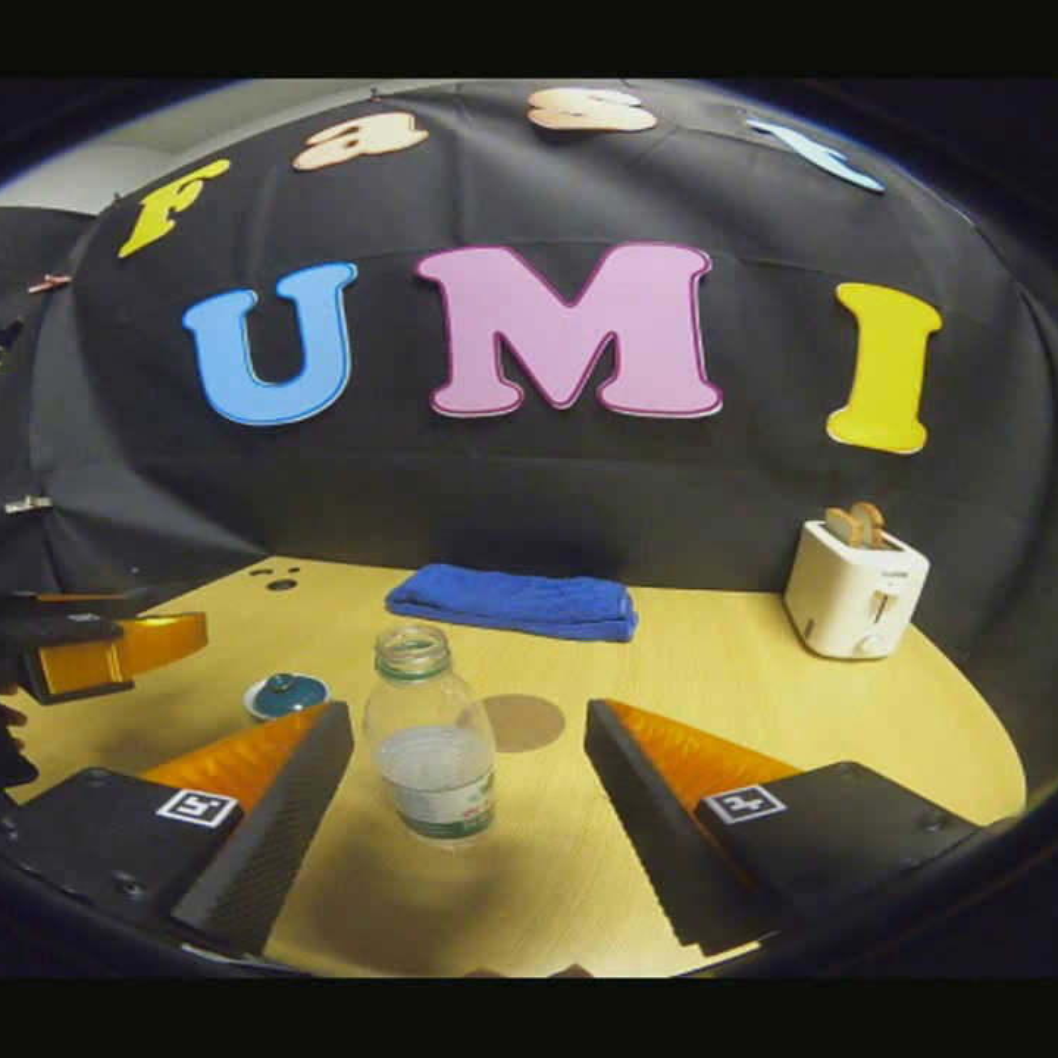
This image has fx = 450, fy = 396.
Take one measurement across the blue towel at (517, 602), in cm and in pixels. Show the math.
Actual size ≈ 34.2 cm
Opposite edges: (392, 591), (635, 613)
Apparent size = sqrt((635 - 392)^2 + (613 - 591)^2) = 244 px
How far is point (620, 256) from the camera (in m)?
0.350
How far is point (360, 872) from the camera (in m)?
0.220
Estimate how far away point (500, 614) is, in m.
0.577
